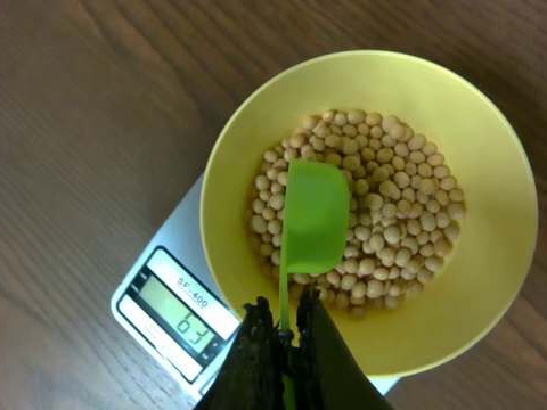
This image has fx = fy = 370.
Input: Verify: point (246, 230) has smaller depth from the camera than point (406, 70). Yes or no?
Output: no
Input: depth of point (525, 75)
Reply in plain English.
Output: Its depth is about 197 millimeters.
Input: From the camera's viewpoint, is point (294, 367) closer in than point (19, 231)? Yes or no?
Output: yes
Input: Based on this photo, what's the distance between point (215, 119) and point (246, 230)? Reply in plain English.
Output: It's about 96 millimeters.
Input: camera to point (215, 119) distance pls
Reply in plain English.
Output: Its depth is about 233 millimeters.
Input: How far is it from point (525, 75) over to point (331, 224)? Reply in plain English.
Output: That's roughly 157 millimeters.
